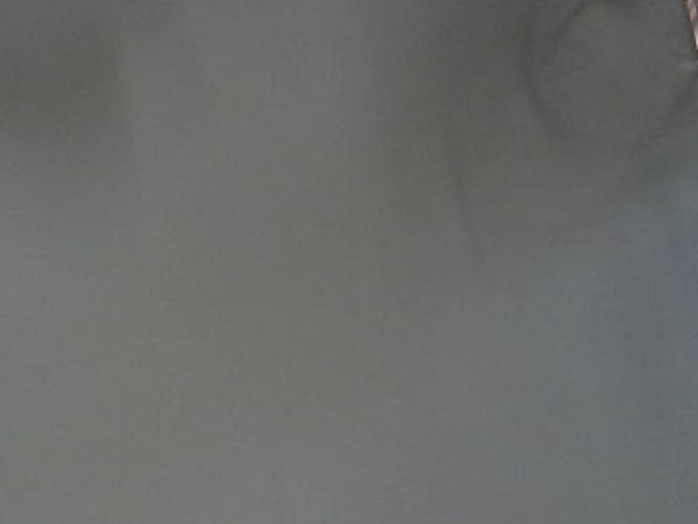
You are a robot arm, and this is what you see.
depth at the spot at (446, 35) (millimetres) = 428
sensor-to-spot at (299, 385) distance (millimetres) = 399
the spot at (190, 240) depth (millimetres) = 407
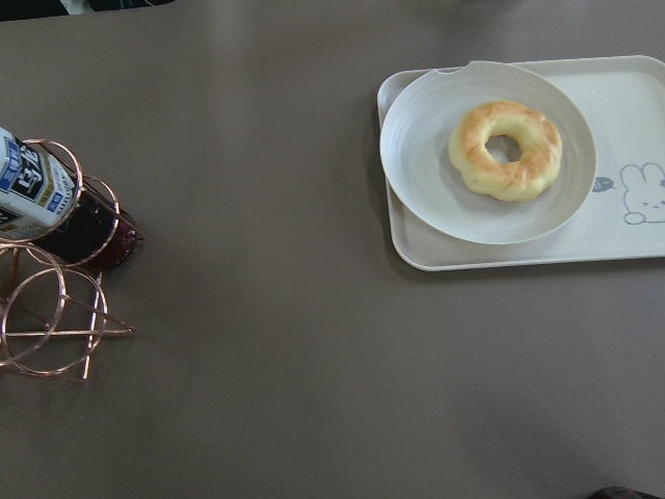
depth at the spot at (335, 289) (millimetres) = 441
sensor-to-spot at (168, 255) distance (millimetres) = 462
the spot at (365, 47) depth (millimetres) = 544
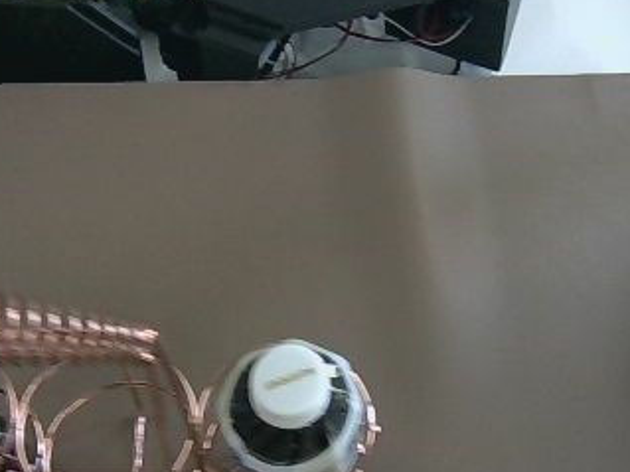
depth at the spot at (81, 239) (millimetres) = 612
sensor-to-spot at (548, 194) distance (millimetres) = 655
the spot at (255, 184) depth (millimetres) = 644
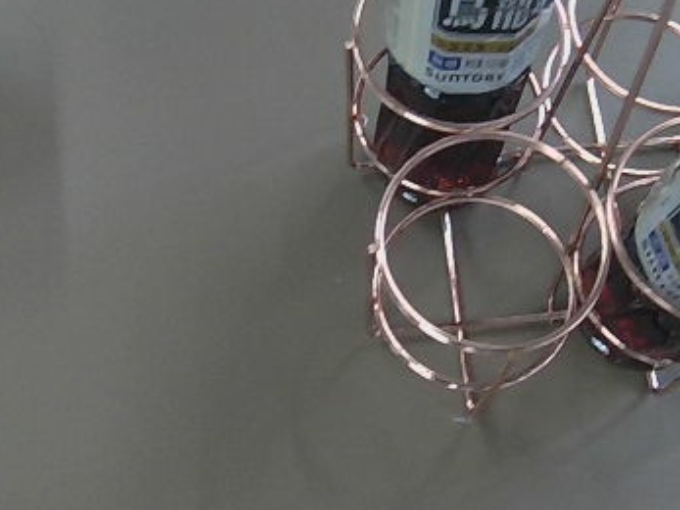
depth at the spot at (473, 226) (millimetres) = 452
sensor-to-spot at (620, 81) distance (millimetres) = 484
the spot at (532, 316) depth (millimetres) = 431
